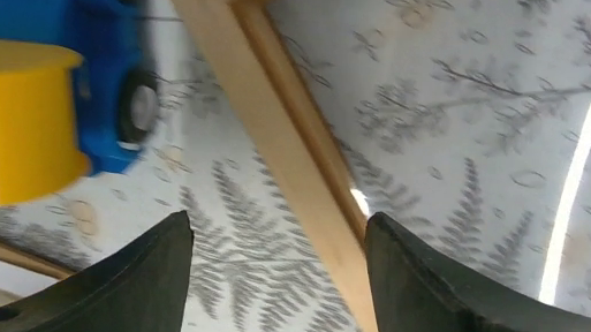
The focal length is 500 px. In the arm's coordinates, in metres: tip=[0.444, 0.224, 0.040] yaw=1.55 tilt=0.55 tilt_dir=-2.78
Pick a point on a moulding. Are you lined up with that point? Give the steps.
Moulding: at (293, 133)
Going straight down, the gripper lands at: (287, 203)
Gap right in the image ~ 0.003 m
Gap up in the image ~ 0.024 m
Image right, in the arm's axes = (cos(yaw), sin(yaw)) = (cos(1.55), sin(1.55)) = (0.021, 1.000)
Image up, in the arm's axes = (-sin(yaw), cos(yaw)) = (-1.000, 0.021)
Move = gap right * image right + gap up * image up = 0.003 * (0.021, 1.000) + 0.024 * (-1.000, 0.021) = (-0.024, 0.004) m
Goal = tip + move = (0.444, 0.224) + (-0.024, 0.004) = (0.420, 0.228) m
Distance to move = sqrt((-0.024)**2 + 0.004**2) = 0.024 m
Lined up (within 0.02 m)? 0.024 >= 0.02, so no
